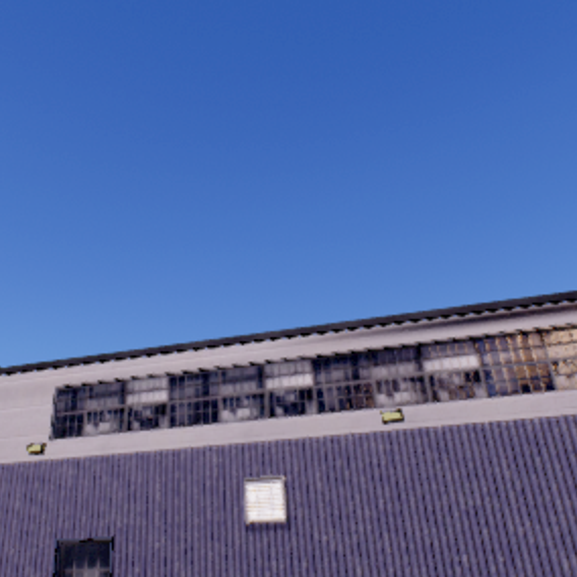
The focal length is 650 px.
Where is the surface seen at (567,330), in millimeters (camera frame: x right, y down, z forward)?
(6193, 906, 16136)

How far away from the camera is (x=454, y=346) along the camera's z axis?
16494 mm

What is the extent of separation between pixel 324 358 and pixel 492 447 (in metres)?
4.22

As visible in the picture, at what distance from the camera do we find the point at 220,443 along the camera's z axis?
54.1 ft

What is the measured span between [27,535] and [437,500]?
10115 mm

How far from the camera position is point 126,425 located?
56.8 ft

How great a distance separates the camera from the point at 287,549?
50.1ft

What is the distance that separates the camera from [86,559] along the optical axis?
16.2 m

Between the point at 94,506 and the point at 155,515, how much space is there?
1.70 meters

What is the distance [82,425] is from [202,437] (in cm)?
357

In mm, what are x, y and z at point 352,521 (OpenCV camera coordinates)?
(1246, 5107, 15254)

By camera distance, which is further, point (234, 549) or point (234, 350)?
point (234, 350)

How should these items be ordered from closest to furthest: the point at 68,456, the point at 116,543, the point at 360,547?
1. the point at 360,547
2. the point at 116,543
3. the point at 68,456

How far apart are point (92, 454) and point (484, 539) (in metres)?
9.46

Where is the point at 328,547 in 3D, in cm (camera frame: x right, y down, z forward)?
(71, 566, 1514)

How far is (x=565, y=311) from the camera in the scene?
16.2 meters

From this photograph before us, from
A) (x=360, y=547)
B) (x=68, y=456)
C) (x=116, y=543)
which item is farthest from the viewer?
(x=68, y=456)

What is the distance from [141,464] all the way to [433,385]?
7.48m

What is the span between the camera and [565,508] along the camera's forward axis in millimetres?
14625

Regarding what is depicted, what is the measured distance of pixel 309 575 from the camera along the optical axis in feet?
49.2

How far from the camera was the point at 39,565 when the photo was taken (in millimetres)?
16165

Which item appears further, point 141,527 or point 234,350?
point 234,350
